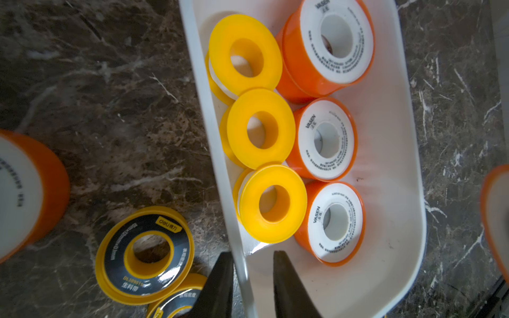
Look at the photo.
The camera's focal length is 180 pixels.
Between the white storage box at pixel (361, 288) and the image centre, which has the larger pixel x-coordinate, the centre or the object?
the object
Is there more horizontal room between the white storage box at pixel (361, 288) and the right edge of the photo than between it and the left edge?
no
